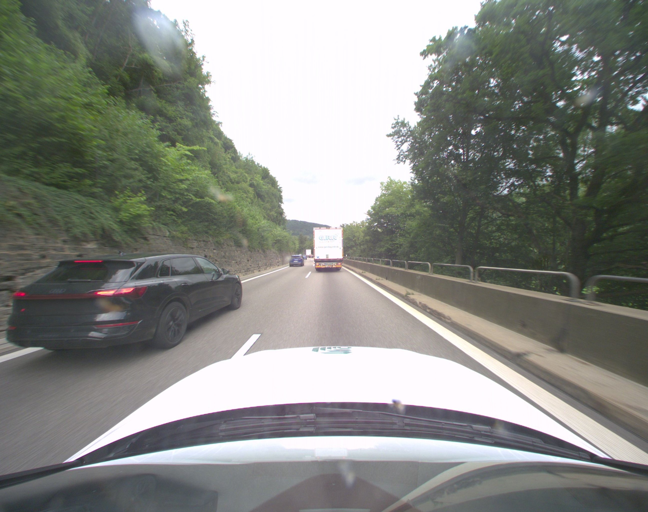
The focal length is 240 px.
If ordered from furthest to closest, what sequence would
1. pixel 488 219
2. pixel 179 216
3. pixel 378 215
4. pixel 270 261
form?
pixel 378 215 > pixel 270 261 > pixel 488 219 > pixel 179 216

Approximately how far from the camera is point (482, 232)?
18483mm

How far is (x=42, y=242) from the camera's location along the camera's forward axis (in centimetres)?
548

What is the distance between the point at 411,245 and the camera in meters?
27.3

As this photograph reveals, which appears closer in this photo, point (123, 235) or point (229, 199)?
point (123, 235)

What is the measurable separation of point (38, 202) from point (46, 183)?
0.95 metres

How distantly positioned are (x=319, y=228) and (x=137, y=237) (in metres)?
13.6

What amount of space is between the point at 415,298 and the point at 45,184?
1045 centimetres

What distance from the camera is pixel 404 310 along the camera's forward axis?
256 inches

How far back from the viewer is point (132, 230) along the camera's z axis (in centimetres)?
818

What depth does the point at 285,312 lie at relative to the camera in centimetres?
646

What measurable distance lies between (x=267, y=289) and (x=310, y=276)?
7056 mm

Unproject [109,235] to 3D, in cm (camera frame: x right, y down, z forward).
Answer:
(-649, -56, 719)

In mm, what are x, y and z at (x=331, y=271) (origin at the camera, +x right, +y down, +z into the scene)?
(267, 1589, 23721)

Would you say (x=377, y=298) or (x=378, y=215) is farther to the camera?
(x=378, y=215)

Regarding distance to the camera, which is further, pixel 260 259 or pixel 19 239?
pixel 260 259

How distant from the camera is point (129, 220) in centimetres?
775

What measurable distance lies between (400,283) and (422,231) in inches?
478

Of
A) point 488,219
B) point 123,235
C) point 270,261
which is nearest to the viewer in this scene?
point 123,235

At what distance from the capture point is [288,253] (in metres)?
47.0

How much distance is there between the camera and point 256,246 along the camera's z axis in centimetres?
2293

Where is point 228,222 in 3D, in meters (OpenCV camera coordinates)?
(-6.96, -2.18, 16.86)

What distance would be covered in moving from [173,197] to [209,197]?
7.14 feet
